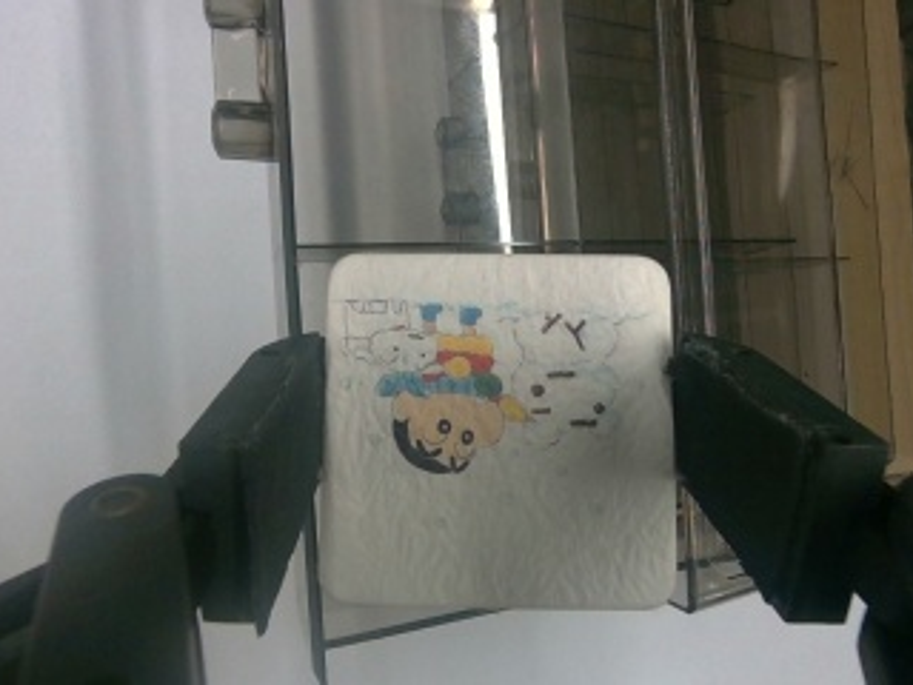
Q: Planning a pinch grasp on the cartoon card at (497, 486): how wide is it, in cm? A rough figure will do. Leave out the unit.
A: 5
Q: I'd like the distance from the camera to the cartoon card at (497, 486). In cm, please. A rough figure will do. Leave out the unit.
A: 9
